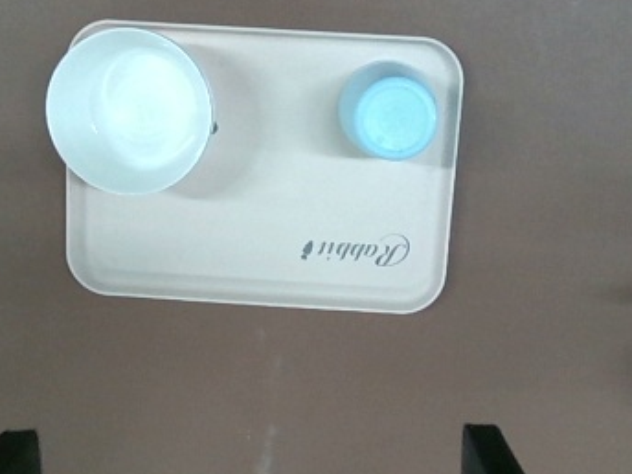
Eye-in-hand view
Q1. Is the separation between the light blue cup @ (386, 100) and the tool tip below 9 in? (Y/N)
A1. N.

Q2. Is the separation between the tray @ (283, 219) and the tool tip below 7 in? (Y/N)
A2. N.

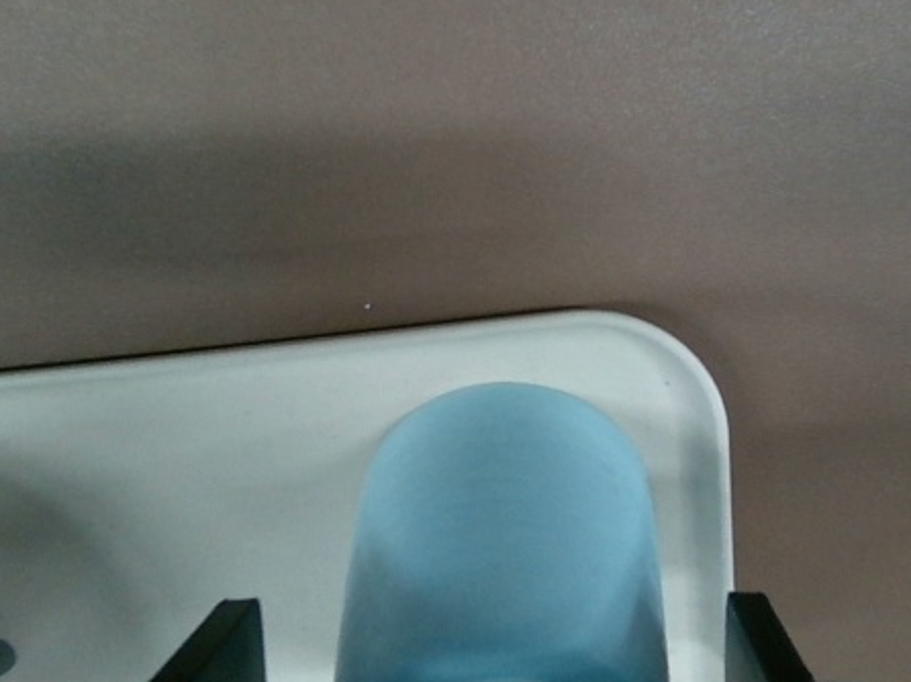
Q3. Is the separation between the light blue cup @ (503, 666) and the tool tip below 4 in? (Y/N)
A3. Y.

